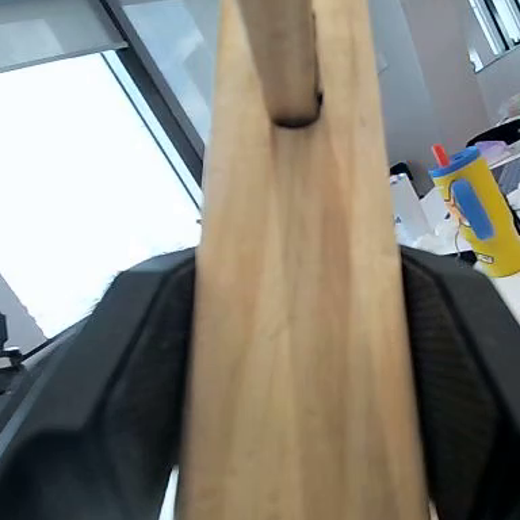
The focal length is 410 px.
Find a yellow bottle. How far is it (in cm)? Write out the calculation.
Pixel: (473, 197)
Edge pixels: (452, 157), (513, 273)
Apparent size = √((513 - 452)² + (273 - 157)²) = 131 px
True size ≈ 21.6 cm
Depth = focal length · true size / apparent size = 410 · 21.6 / 131 = 67.6 cm
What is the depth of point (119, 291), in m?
0.068
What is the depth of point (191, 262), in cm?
7.9
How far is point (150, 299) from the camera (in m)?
0.066
